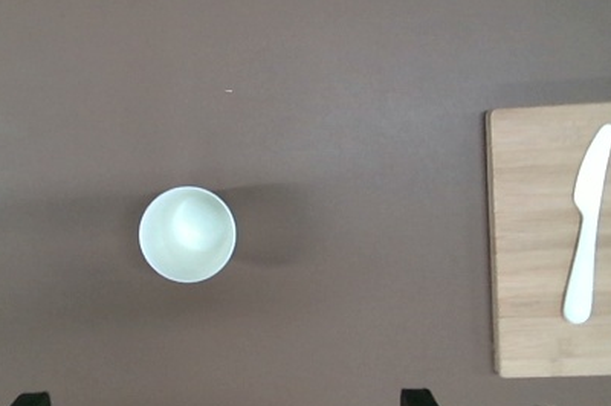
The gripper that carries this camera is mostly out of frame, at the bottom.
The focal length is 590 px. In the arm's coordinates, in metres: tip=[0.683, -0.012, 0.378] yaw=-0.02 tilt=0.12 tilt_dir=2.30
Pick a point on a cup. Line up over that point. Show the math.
Cup: at (188, 231)
Spot straight below the gripper: (283, 237)
Gap right in the image ~ -0.087 m
Gap up in the image ~ 0.006 m
Image right, in the arm's axes = (cos(yaw), sin(yaw)) = (cos(-0.02), sin(-0.02)) = (1.000, -0.020)
Image up, in the arm's axes = (-sin(yaw), cos(yaw)) = (0.020, 1.000)
Move = gap right * image right + gap up * image up = -0.087 * (1.000, -0.020) + 0.006 * (0.020, 1.000) = (-0.087, 0.008) m
Target = tip + move = (0.683, -0.012) + (-0.087, 0.008) = (0.596, -0.004) m
Length of the move = sqrt((-0.087)**2 + 0.008**2) = 0.087 m
Lined up already (within 0.02 m)? 0.087 >= 0.02, so no
